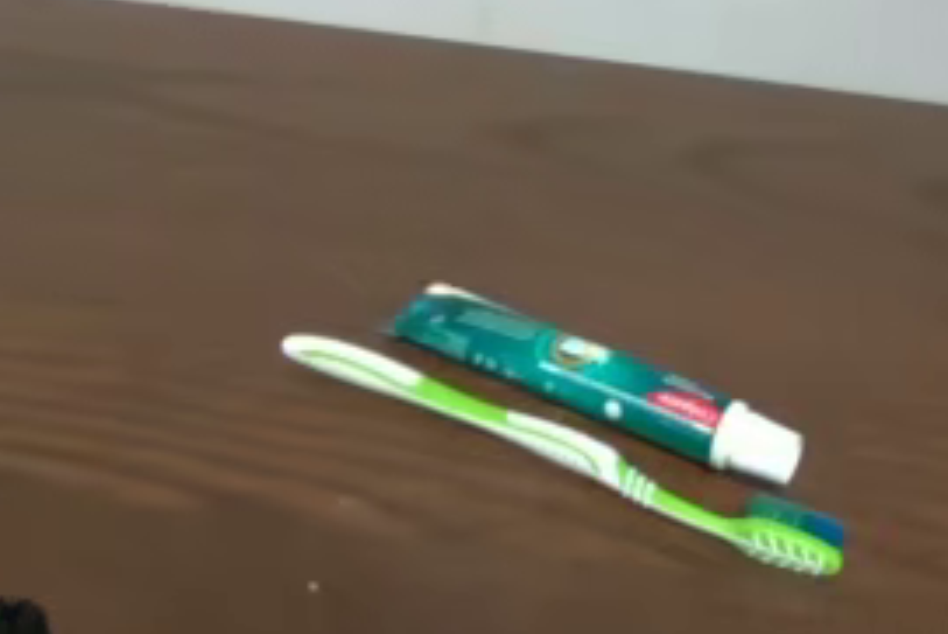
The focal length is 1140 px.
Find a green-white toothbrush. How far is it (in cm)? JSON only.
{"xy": [785, 530], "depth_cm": 32.5}
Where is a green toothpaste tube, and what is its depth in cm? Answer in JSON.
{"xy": [613, 387], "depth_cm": 35.7}
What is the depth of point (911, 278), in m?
0.465
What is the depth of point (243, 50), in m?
0.574
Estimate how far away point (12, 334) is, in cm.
37.1
